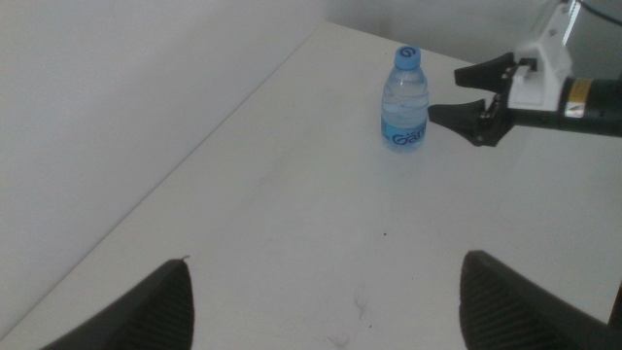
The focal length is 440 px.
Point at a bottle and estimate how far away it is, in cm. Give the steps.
Pixel: (405, 97)
Edge pixels: (382, 96), (428, 96)
Apparent span = 428 − 382 = 46 px
Real span ≈ 6.0 cm
Depth = focal length × real span / apparent span = 440 × 6.0 / 46 = 57.4 cm
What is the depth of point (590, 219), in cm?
56.2
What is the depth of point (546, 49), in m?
0.423
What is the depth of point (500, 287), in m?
0.096
